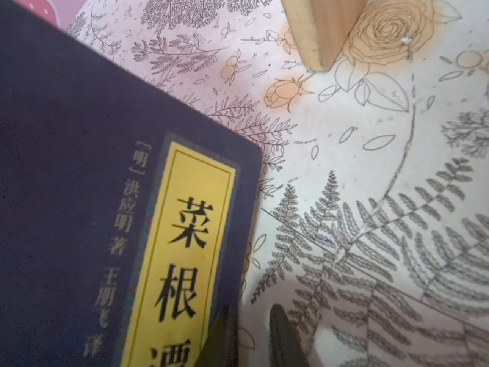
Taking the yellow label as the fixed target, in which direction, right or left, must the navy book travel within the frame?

right

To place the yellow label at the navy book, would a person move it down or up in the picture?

up

